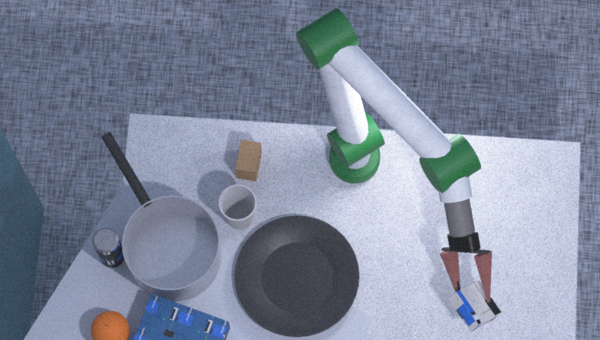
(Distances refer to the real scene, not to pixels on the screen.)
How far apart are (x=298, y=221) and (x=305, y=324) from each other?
22.2 cm

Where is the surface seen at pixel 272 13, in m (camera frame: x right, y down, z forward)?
(-0.076, -0.425, 4.762)

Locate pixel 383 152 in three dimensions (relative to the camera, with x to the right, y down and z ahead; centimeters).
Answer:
(17.8, -3.7, 374.8)

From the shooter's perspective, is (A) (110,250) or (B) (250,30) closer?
(A) (110,250)

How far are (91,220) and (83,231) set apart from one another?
0.036 m

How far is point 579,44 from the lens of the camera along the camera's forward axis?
4724 mm

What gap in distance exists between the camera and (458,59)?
15.471 feet

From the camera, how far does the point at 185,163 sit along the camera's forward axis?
374.6cm

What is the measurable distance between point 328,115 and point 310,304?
1.112 m

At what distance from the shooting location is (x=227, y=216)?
3.593 meters

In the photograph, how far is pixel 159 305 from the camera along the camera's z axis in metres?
3.589

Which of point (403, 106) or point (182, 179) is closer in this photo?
point (403, 106)

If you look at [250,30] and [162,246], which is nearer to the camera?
[162,246]

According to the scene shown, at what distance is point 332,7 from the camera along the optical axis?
187.59 inches

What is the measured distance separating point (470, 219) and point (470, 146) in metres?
0.145

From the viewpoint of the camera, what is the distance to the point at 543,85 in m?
4.690

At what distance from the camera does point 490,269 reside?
3.413m
